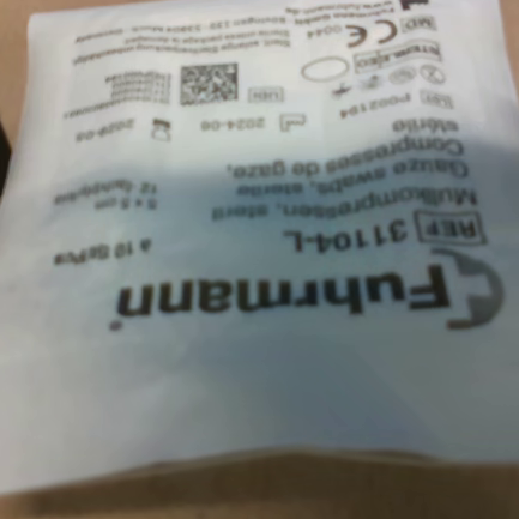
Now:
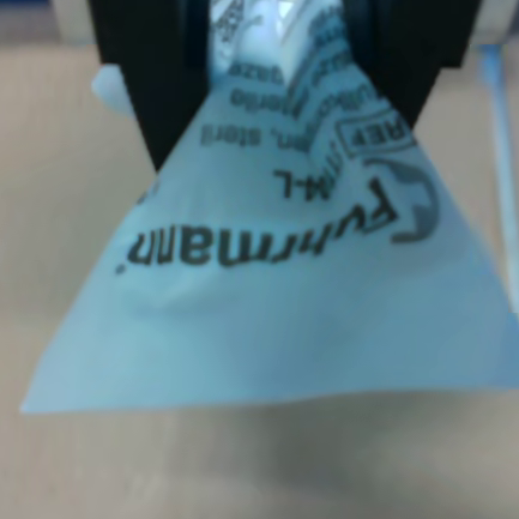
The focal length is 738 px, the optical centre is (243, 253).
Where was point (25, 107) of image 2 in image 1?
out of view
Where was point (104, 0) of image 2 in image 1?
moved
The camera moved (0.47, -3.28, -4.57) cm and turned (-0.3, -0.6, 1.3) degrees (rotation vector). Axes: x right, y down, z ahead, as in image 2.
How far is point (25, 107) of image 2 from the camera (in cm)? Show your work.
Same point in image 1: out of view, so can't triangulate
Depth by eye ~ 22.7 cm
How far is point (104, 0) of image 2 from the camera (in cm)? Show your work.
Same point in image 1: it moved, so can't triangulate
Depth by eye ~ 8.9 cm
